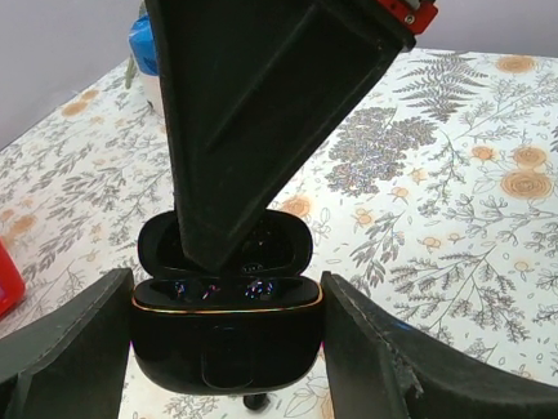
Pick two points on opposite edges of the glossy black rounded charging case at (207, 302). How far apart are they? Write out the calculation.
Actual size ≈ 5.0 cm
Opposite edges: (133, 302), (322, 302)
Size in pixels = 322 - 133 = 189 px
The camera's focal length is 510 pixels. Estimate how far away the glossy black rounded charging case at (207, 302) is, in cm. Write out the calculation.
Distance from the camera = focal length × actual size / size in pixels = 510 × 5.0 / 189 = 13.5 cm
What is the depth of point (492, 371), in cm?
7.9
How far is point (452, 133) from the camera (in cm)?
51.5
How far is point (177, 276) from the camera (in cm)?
14.7
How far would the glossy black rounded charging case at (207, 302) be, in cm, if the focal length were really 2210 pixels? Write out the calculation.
Distance from the camera = focal length × actual size / size in pixels = 2210 × 5.0 / 189 = 58.5 cm
